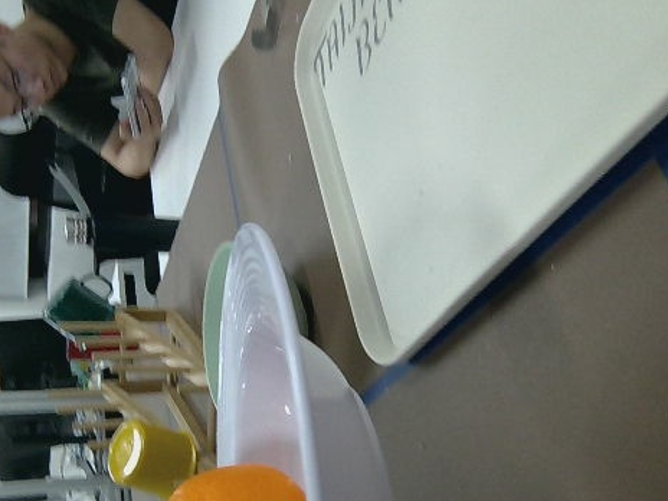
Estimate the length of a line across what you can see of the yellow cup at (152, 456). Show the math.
Real size: about 6.8 cm
Edge pixels: (142, 490), (162, 427)
Size in the image = sqrt((162 - 142)^2 + (490 - 427)^2) = 66 px
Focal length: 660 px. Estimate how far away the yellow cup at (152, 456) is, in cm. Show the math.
Distance = focal length * real size / size in the image = 660 * 6.8 / 66 = 68.0 cm
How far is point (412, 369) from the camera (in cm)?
37.6
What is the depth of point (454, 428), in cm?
33.9
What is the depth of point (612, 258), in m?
0.249
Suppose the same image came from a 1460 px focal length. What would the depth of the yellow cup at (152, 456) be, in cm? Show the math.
Distance = focal length * real size / size in the image = 1460 * 6.8 / 66 = 150.4 cm
